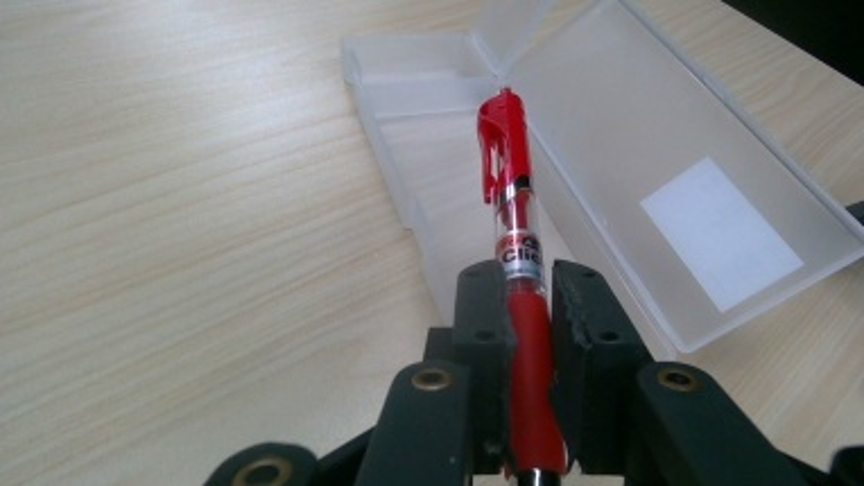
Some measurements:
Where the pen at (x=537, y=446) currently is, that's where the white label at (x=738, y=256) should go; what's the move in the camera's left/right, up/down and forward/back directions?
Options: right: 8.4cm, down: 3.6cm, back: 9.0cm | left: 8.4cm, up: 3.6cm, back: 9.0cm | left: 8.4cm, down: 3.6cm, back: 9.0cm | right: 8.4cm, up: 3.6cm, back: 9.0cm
left: 8.4cm, down: 3.6cm, back: 9.0cm
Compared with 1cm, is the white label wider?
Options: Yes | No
Yes
